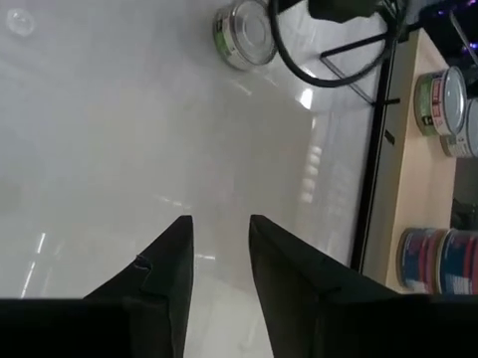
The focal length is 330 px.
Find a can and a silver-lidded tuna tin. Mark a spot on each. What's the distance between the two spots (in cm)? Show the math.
Can: at (439, 93), depth: about 39.1 cm
Silver-lidded tuna tin: at (244, 41), depth: about 39.5 cm
Gap across the image: about 24.7 cm
Depth gap = 39.5 - 39.1 = 0.4 cm
Distance = sqrt(gap across the image^2 + depth gap^2) = sqrt(24.7^2 + 0.4^2) = 24.7 cm
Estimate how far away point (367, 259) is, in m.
0.600
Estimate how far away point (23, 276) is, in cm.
28.2
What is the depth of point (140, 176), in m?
0.350
